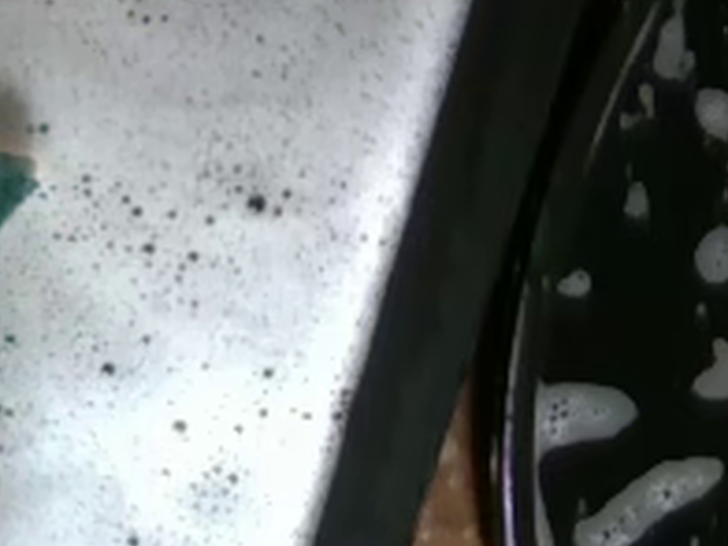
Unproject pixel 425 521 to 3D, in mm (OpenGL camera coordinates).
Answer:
(13, -57, -283)

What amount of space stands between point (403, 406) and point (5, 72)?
0.354 feet

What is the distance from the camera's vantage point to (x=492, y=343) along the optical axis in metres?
0.28

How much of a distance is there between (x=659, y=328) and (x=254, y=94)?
4.46 inches

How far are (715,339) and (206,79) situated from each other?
0.455 ft

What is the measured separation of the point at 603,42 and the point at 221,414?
113mm

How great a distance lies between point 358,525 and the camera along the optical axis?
26.0cm

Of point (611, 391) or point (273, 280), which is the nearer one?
point (273, 280)

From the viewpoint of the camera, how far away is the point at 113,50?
0.23 meters

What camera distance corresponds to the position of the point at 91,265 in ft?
0.75

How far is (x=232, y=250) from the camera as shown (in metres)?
0.24

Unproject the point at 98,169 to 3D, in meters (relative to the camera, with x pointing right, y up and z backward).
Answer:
(-0.051, 0.020, -0.227)

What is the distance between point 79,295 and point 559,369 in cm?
11.3

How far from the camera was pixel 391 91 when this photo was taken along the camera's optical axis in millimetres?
253

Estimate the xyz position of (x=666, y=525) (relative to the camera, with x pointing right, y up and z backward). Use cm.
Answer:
(6.9, -6.0, -30.4)

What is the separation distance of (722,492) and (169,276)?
5.92 inches

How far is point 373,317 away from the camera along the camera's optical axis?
25.7cm

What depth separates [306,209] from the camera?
0.25m

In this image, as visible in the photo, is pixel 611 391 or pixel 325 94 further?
pixel 611 391

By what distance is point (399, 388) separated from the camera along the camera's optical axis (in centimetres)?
26.1
